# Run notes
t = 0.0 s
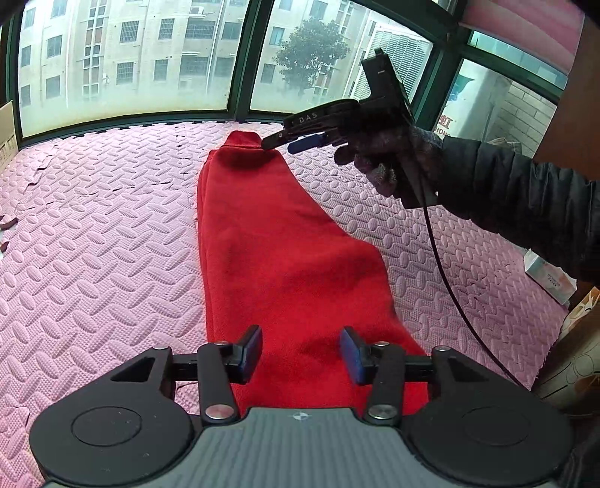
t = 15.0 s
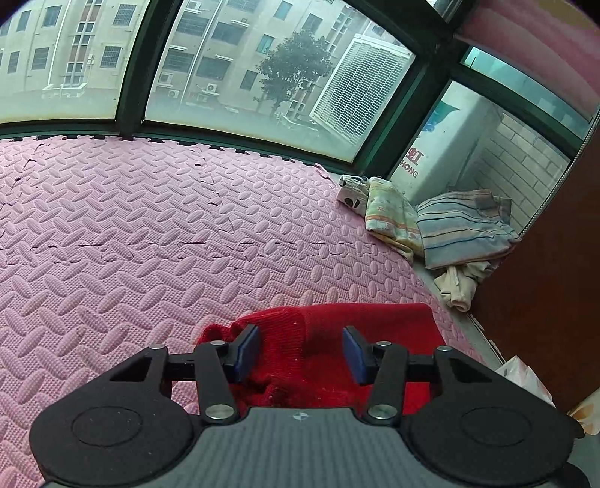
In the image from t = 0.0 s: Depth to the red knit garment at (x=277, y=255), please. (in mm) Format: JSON {"result_mm": 254}
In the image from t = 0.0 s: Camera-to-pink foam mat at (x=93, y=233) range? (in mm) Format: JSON {"result_mm": 249}
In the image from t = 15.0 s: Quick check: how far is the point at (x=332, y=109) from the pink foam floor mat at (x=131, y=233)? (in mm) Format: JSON {"result_mm": 546}
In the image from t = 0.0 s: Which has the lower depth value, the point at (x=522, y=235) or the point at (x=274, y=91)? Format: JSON {"result": "point at (x=522, y=235)"}
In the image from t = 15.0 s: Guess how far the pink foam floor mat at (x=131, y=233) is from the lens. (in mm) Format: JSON {"result_mm": 250}
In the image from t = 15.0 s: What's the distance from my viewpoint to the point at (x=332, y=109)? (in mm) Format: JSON {"result_mm": 595}
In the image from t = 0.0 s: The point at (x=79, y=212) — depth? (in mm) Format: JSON {"result_mm": 268}
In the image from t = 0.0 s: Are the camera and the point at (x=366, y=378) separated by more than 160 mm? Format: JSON {"result": false}
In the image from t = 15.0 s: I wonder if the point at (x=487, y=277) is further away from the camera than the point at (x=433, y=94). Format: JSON {"result": false}
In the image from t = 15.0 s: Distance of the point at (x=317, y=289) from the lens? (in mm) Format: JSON {"result_mm": 315}
